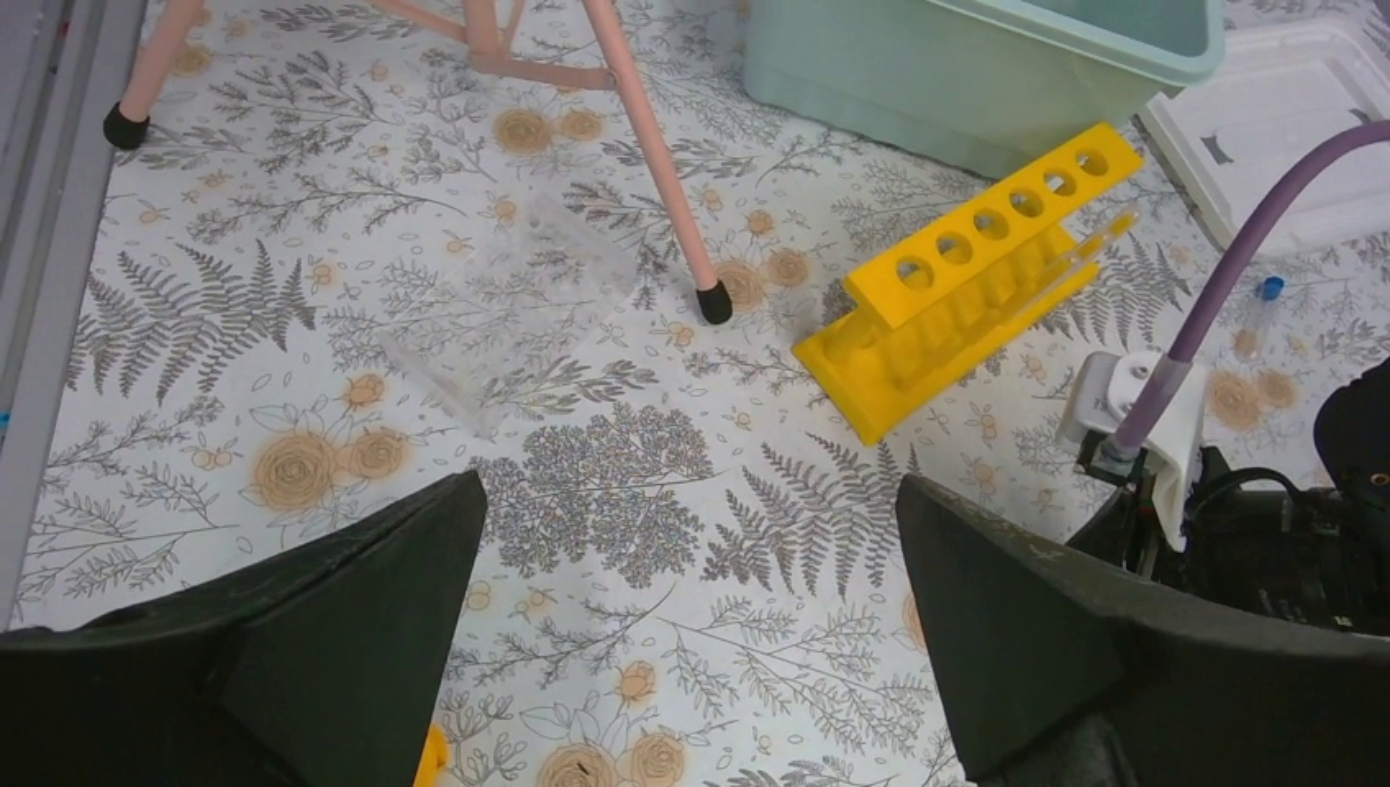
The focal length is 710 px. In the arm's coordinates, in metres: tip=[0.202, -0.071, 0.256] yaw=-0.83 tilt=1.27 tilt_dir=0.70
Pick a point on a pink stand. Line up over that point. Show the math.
Pink stand: at (620, 81)
Spot straight below the gripper: (617, 614)
Gap right in the image ≈ -0.019 m
Gap up in the image ≈ 0.243 m
Image right, in the arm's axes = (cos(yaw), sin(yaw)) = (cos(-0.83), sin(-0.83)) = (0.675, -0.738)
Image up, in the arm's axes = (-sin(yaw), cos(yaw)) = (0.738, 0.675)
Move = gap right × image right + gap up × image up = -0.019 × (0.675, -0.738) + 0.243 × (0.738, 0.675) = (0.167, 0.178) m
New position = tip + move = (0.202, -0.071) + (0.167, 0.178) = (0.369, 0.107) m
Length of the move = √(0.167² + 0.178²) = 0.244 m
Lined up before moving (within 0.02 m)? 0.244 ≥ 0.02, so no
